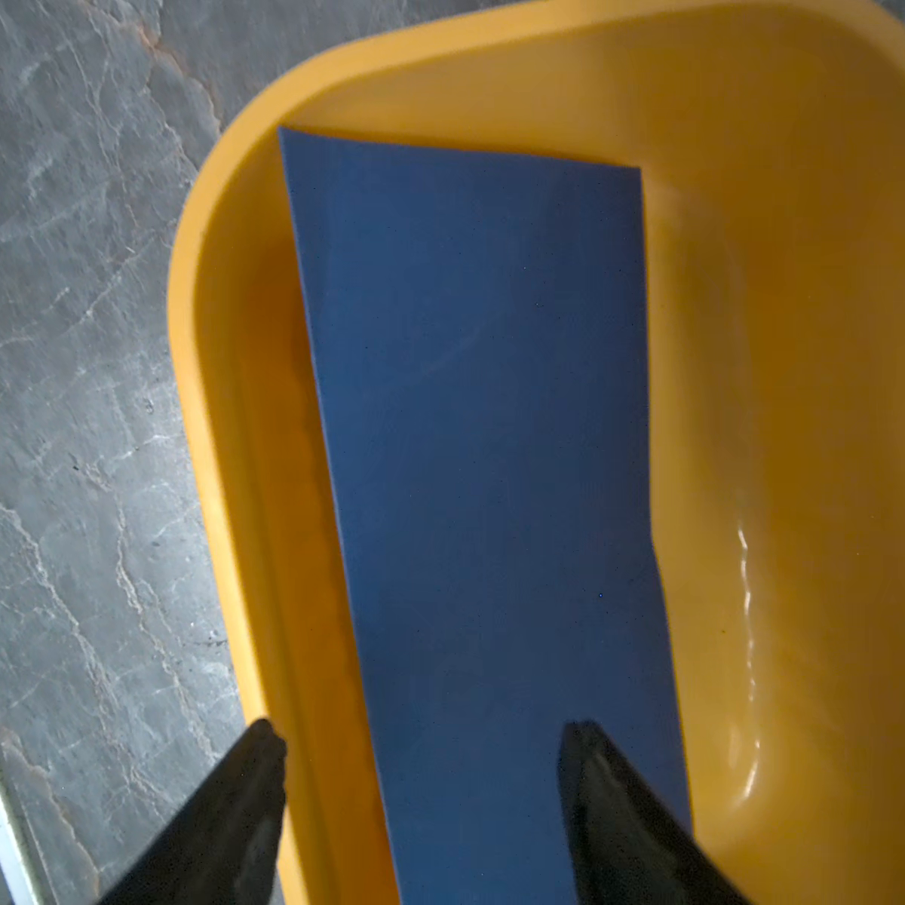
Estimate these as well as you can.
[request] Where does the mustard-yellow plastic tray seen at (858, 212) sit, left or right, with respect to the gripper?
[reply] Right.
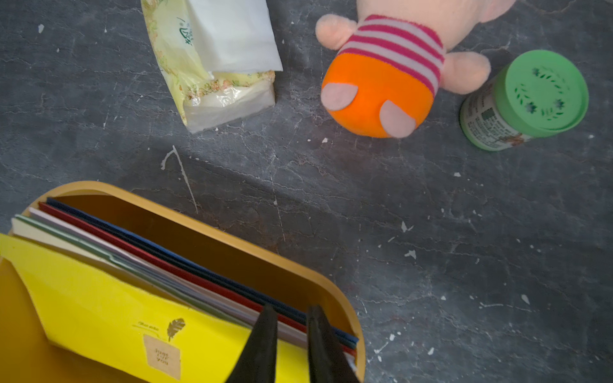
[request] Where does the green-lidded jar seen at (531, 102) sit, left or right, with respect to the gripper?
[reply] Right.
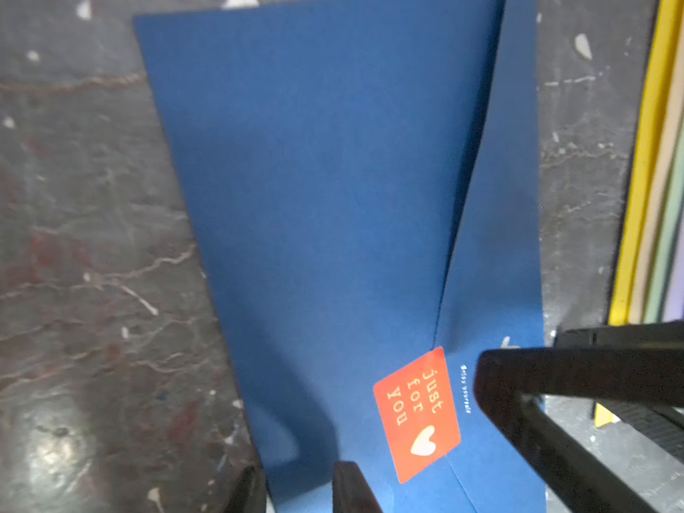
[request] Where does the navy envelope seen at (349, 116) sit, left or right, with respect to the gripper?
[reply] Right.
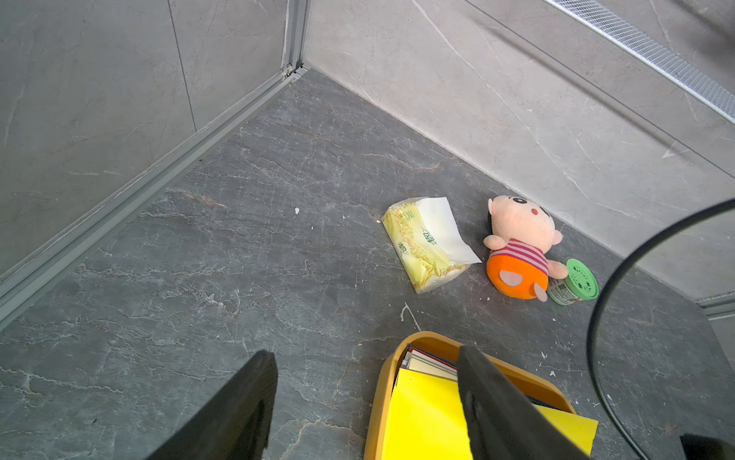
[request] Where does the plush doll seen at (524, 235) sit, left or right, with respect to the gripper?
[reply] Right.
